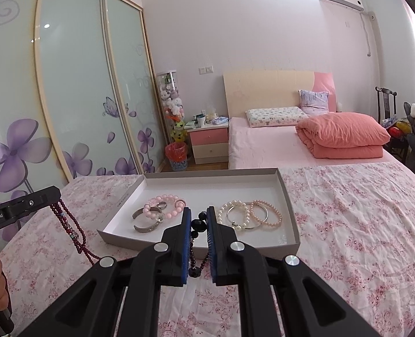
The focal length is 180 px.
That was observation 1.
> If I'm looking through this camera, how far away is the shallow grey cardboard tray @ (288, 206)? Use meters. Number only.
0.266
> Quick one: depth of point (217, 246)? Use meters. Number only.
0.082
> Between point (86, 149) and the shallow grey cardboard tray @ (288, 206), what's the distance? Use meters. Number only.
1.264
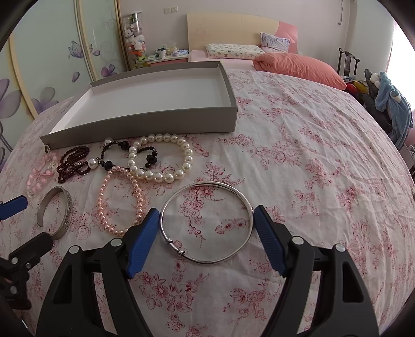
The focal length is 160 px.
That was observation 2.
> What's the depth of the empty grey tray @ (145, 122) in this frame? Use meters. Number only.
0.162
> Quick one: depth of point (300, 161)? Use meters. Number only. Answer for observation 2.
0.153
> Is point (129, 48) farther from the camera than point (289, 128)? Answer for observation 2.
Yes
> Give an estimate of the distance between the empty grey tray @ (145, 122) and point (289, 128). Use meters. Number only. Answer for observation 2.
0.179
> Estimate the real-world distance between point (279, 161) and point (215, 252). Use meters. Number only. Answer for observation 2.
0.110
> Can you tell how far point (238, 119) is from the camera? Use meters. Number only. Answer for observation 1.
2.013
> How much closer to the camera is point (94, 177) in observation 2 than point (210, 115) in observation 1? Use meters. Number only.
1.962
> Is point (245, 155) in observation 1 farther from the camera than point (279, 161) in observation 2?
Yes
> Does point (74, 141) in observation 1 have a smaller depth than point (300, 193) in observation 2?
No
